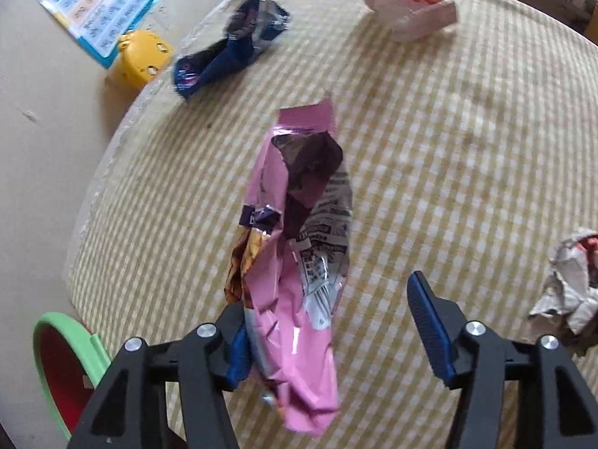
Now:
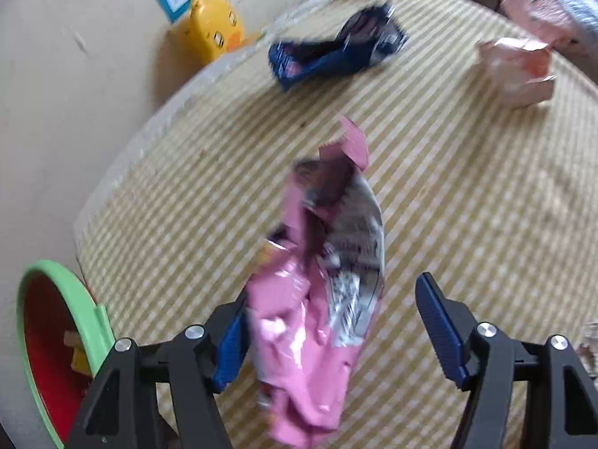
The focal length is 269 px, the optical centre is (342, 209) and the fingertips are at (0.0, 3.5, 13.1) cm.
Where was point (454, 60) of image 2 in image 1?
[344, 18]
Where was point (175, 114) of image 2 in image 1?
[115, 152]
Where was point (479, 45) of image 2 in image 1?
out of view
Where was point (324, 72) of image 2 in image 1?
[216, 74]
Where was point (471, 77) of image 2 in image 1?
[361, 28]
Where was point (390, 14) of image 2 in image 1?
[263, 0]
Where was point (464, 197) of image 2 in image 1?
[363, 143]
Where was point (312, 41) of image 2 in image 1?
[202, 50]
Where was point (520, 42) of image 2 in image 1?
out of view
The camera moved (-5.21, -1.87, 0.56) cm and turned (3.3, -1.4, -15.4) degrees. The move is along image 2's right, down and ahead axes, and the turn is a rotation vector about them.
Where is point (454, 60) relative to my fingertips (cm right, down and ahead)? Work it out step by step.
Same point in image 1: (344, 18)
Lens distortion: too large to triangulate
Estimated depth: about 20.6 cm
Right of the camera: about 10.4 cm
Down from the camera: about -13.8 cm
From the fingertips = (right, down, depth) - fingertips = (10.4, -13.8, 20.6) - (0.0, 3.5, 13.1) = (10.4, -17.3, 7.5) cm
Between the fingers? no
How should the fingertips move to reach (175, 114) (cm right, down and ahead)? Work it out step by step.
Same point in image 1: (115, 152)
Lens distortion: too large to triangulate
Estimated depth: about 20.4 cm
Right of the camera: about -15.5 cm
Down from the camera: about -8.8 cm
From the fingertips = (right, down, depth) - fingertips = (-15.5, -8.8, 20.4) - (0.0, 3.5, 13.1) = (-15.5, -12.3, 7.3) cm
Between the fingers? no
